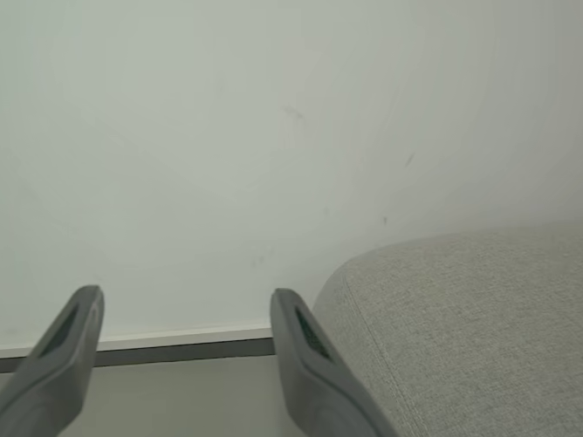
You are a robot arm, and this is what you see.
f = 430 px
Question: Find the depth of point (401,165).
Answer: roughly 69.9 cm

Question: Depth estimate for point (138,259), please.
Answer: roughly 69.6 cm

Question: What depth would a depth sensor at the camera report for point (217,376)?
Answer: roughly 76.0 cm

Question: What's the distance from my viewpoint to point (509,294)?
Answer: roughly 35.9 cm

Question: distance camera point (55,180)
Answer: roughly 62.3 cm

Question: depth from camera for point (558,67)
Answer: roughly 67.6 cm

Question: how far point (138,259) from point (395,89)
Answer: roughly 46.7 cm

